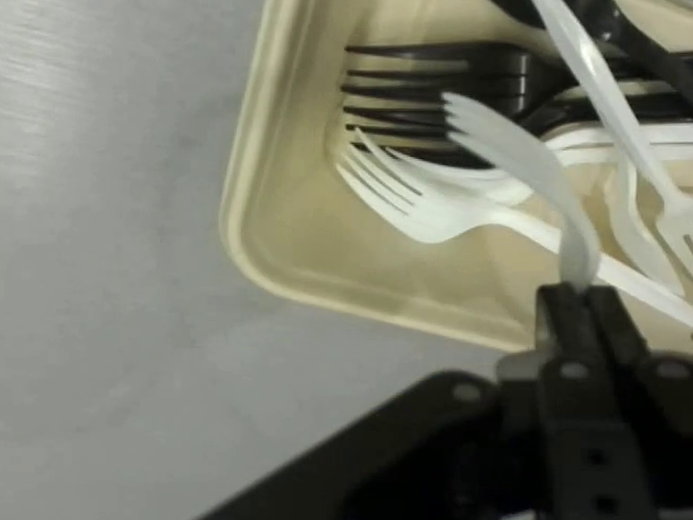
From where the picture was taken, the tan tray located at <245, 221> is about 9 inches away.
Of the spot at <407, 268> and the spot at <231, 360>, the one sitting further away is the spot at <231, 360>.
From where the picture was taken, the spot at <487, 68> is about 9 inches away.
Between the spot at <555, 480> and the spot at <159, 238>, the one more in the foreground is the spot at <555, 480>.
